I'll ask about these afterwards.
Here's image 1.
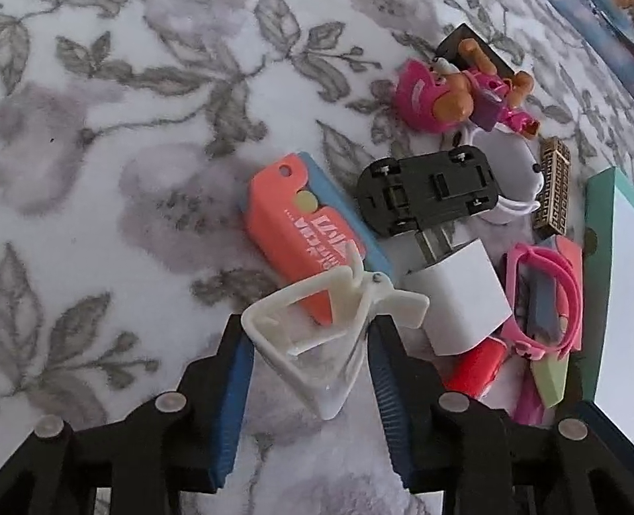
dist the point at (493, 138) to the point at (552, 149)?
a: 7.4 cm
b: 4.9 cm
a
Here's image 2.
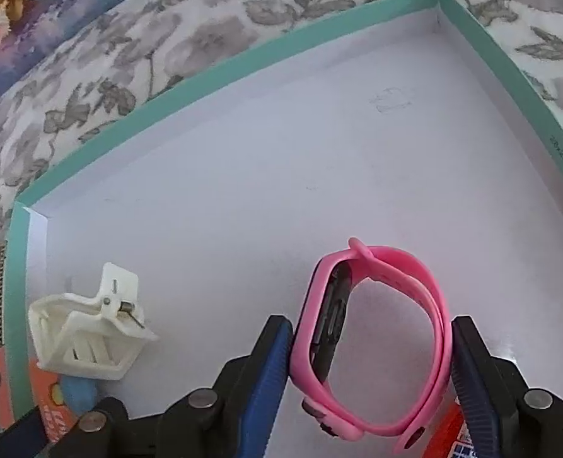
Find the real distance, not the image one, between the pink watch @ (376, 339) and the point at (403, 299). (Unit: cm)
1.8 cm
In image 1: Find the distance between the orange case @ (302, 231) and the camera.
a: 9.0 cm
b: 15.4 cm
b
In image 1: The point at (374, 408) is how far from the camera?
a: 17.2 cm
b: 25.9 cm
a
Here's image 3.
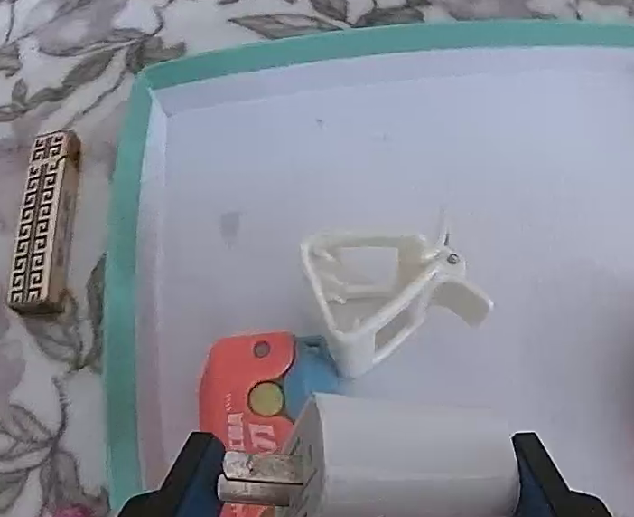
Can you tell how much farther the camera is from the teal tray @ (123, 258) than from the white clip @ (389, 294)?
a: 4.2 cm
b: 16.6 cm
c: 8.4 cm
a
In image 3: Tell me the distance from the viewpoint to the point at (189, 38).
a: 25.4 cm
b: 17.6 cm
a
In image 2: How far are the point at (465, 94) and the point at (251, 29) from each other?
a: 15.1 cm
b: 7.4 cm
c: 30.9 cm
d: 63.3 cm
a
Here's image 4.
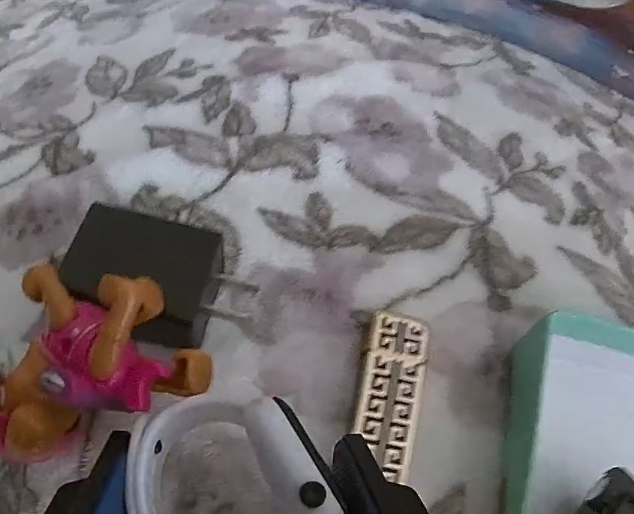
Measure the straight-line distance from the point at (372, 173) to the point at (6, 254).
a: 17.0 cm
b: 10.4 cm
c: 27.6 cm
a
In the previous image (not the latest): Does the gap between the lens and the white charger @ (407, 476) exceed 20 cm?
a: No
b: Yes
a
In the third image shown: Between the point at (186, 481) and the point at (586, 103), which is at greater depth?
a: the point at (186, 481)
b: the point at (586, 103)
b
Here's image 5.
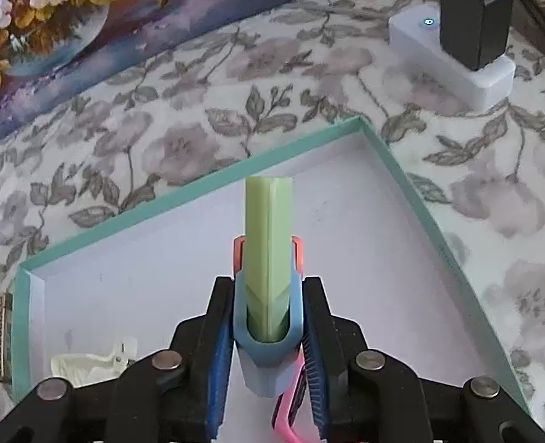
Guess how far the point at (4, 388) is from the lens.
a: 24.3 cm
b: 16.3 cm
a
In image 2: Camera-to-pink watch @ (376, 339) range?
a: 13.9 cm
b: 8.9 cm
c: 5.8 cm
a
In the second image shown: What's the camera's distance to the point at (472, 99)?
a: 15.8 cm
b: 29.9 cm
a
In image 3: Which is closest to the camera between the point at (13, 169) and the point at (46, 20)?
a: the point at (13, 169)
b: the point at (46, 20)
a
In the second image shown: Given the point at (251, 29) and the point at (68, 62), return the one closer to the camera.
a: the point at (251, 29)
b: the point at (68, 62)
a
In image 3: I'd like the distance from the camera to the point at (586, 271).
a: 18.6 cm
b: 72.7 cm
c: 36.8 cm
a
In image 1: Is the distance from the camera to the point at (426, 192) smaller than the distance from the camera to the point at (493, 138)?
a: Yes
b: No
a
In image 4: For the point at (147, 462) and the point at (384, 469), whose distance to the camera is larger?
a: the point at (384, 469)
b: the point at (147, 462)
a
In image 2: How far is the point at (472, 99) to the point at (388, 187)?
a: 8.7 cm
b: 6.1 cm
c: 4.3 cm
b
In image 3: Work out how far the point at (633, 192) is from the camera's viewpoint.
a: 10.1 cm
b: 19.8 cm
b
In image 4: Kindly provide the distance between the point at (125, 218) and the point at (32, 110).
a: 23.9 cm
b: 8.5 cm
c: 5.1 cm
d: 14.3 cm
d
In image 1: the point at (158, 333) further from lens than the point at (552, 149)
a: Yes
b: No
b
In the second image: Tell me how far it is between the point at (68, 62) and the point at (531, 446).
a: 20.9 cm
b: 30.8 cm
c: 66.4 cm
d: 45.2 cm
d
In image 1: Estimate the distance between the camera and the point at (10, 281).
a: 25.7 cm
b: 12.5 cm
b
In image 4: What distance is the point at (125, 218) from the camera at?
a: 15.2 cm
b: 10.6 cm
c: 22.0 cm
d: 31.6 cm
a
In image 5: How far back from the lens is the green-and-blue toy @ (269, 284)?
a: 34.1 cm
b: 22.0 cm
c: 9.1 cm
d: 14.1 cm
c
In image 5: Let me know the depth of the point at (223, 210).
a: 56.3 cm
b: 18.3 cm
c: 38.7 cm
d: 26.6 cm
d
